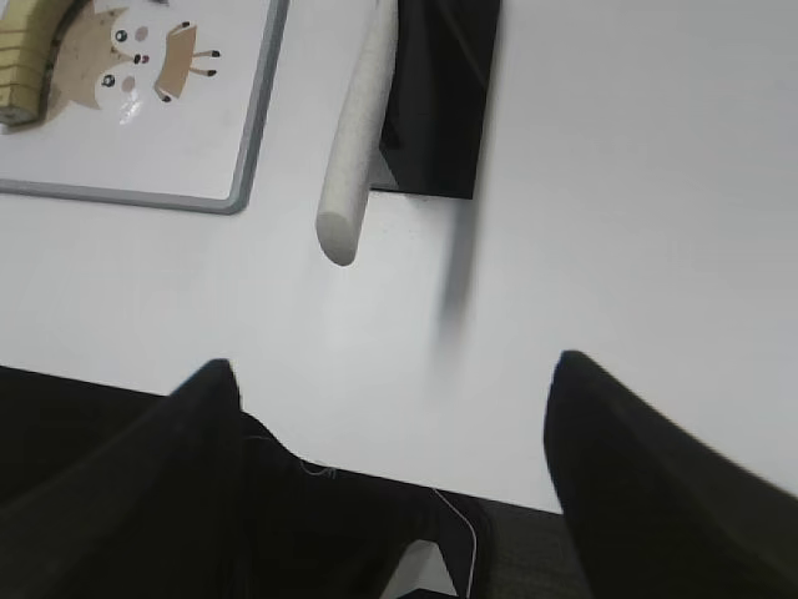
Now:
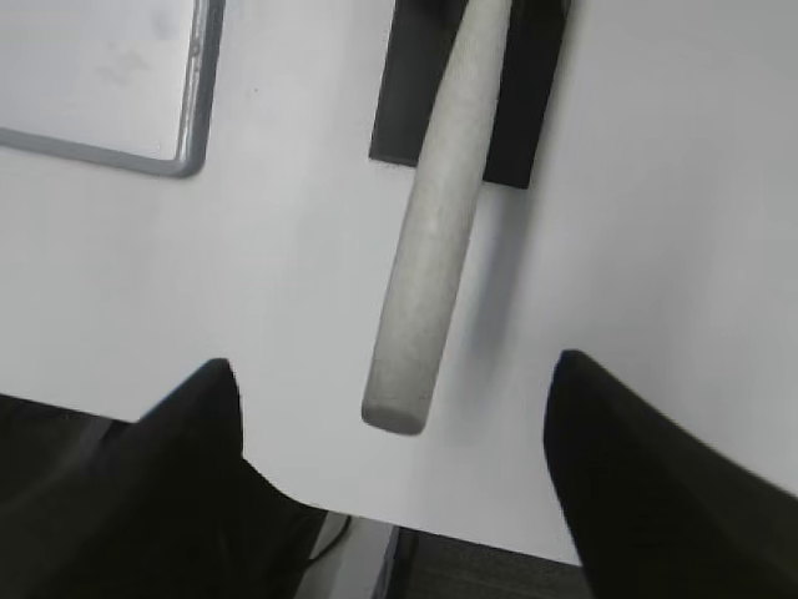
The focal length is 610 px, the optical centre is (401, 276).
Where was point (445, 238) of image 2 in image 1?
[362, 123]
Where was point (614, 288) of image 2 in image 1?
[546, 267]
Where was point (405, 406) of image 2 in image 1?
[338, 217]
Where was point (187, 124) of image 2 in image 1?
[238, 176]
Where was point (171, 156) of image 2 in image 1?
[225, 198]
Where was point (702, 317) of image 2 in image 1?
[619, 284]
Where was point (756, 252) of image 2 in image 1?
[651, 231]
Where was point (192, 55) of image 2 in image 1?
[244, 134]
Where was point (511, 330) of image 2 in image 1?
[470, 305]
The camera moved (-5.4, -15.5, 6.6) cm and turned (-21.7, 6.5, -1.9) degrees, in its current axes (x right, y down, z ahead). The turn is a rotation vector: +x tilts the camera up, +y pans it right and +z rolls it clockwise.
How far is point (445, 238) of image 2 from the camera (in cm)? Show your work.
Match in image 1: (362, 123)
Lens distortion: small
Corrected for the turn = (362, 123) rotated by (21.7, -6.5, 1.9) degrees = (287, -172)
Shift in y = -172 − 238 = -410 px
Pixels from centre = -172 − 276 = -448 px
Depth = (focal length × move down − pixels from centre × move ahead) / shift = (610 × (-15.5) − (-448) × 6.6) / (-410) = (-9455 − (-2956.8)) / (-410) = -6498.2 / (-410) = 15.8 cm
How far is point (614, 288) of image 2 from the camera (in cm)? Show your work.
Match in image 1: (546, 267)
Lens distortion: small
Corrected for the turn = (546, 267) rotated by (21.7, -6.5, 1.9) degrees = (487, 30)
Shift in y = 30 − 288 = -258 px
Pixels from centre = 30 − 276 = -246 px
Depth = (focal length × move down − pixels from centre × move ahead) / shift = (610 × (-15.5) − (-246) × 6.6) / (-258) = (-9455 − (-1623.6)) / (-258) = -7831.4 / (-258) = 30.4 cm
